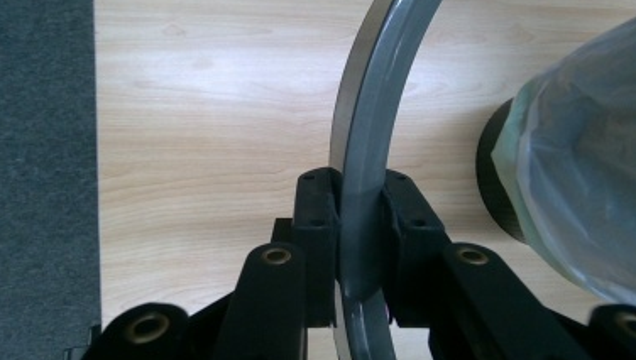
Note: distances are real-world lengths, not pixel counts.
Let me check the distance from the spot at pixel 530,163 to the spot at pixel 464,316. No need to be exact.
Estimated: 0.29 meters.
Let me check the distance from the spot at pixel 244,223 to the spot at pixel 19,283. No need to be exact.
Estimated: 0.86 meters.
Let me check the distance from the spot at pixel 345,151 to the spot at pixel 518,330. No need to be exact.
Estimated: 0.05 meters.
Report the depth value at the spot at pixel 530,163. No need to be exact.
It's 0.31 meters away.
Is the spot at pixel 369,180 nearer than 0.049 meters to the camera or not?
No
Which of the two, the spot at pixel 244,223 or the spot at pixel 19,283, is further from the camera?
Looks like the spot at pixel 19,283.
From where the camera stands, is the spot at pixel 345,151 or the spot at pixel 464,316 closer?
It looks like the spot at pixel 464,316 is nearer.
